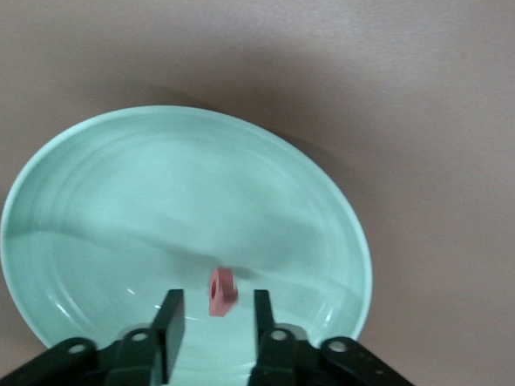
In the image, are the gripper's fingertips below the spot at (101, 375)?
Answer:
No.
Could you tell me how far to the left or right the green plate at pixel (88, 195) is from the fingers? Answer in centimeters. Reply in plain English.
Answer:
I'd say 7 centimeters left.
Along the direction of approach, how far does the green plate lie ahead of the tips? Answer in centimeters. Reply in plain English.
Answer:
Looks like 2 centimeters.
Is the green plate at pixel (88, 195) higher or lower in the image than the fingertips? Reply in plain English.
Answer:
The green plate at pixel (88, 195) is higher in the image.
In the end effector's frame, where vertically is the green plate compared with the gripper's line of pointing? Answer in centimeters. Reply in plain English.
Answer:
Just 5 centimeters up.
